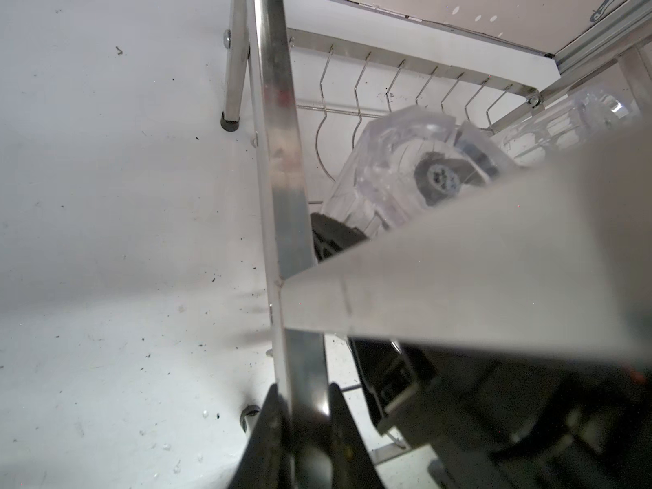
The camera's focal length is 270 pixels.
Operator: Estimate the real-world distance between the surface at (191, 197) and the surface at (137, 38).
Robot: 0.144 m.
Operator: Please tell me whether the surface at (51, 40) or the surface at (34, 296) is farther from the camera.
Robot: The surface at (51, 40).
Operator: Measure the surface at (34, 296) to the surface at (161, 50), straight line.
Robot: 0.208 m.
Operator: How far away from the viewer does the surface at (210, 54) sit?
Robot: 0.248 m.
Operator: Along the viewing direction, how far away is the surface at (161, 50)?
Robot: 0.229 m.
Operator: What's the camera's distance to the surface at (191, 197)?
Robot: 0.213 m.
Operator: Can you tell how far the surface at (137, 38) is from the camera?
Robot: 0.222 m.
